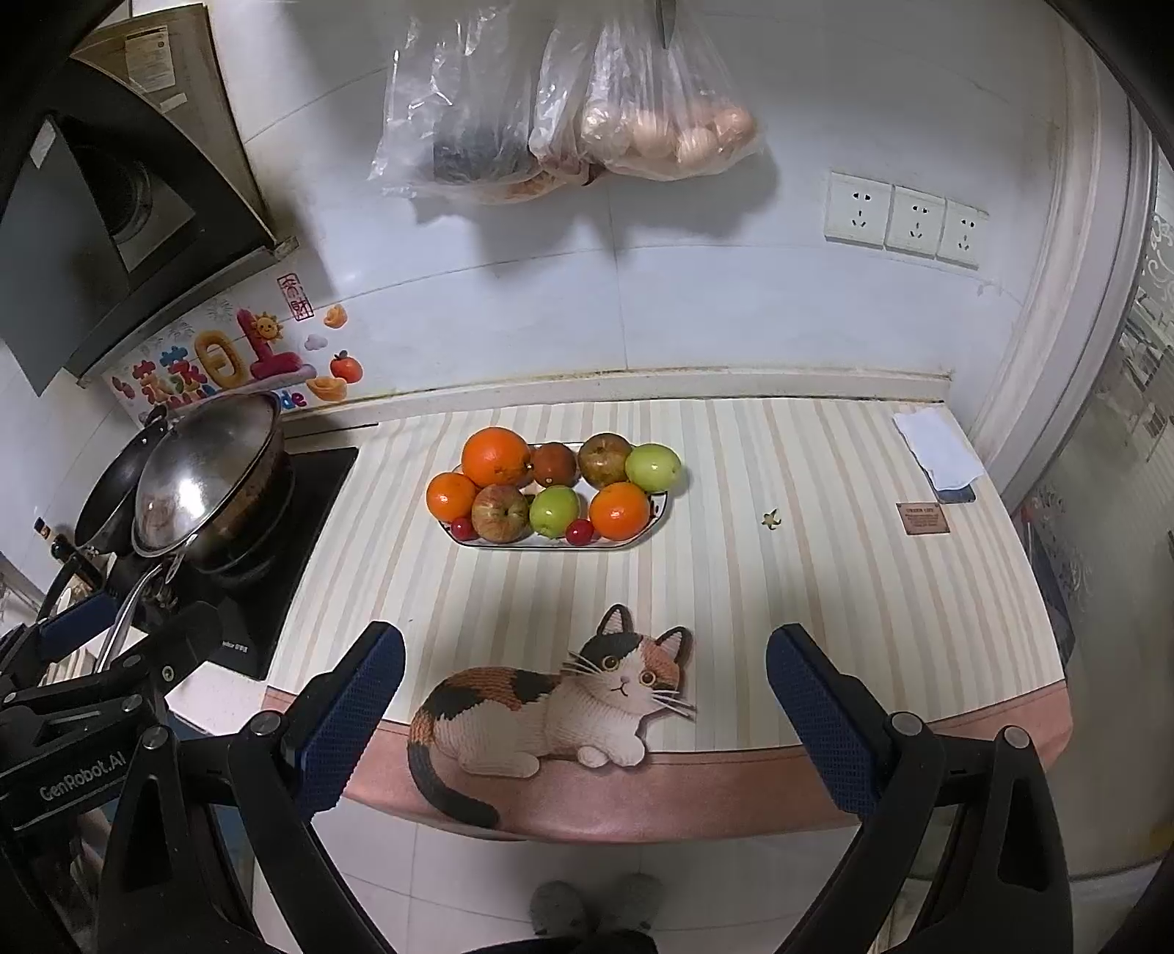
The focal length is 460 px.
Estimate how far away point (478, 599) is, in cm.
48.3
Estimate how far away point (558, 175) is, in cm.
34.4
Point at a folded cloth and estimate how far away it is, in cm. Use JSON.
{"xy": [938, 448], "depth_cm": 49.1}
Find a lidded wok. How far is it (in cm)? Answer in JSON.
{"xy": [205, 478], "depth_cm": 43.9}
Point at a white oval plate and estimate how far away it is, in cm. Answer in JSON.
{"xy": [658, 514], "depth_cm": 49.0}
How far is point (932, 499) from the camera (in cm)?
46.6
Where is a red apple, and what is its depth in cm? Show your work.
Location: (499, 511)
Edges: (497, 485), (502, 544)
Size in pixels = sqrt((502 - 497)**2 + (544 - 485)**2) = 59 px
Actual size ~ 6.4 cm
Depth = focal length * actual size / size in pixels = 460 * 6.4 / 59 = 49.9 cm
